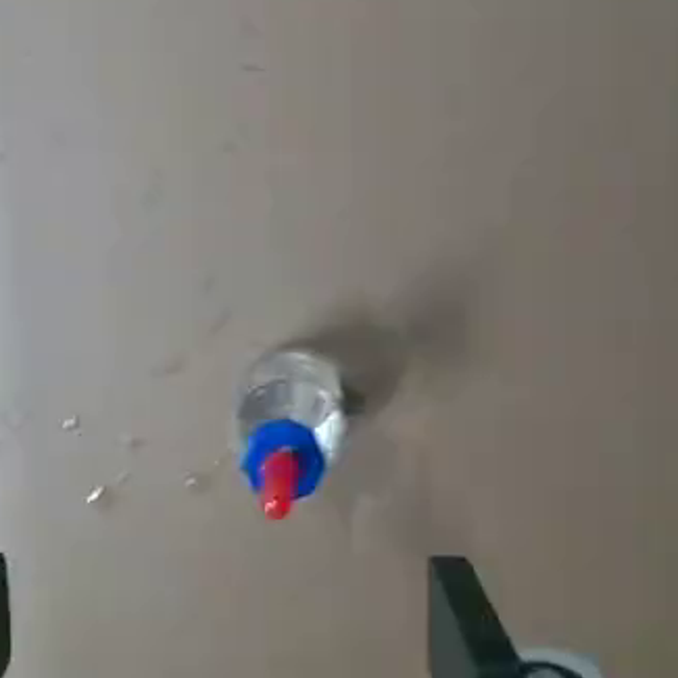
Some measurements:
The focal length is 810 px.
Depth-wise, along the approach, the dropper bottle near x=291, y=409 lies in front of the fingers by 21 centimetres.
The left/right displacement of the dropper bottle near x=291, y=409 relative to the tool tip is 2 centimetres right.
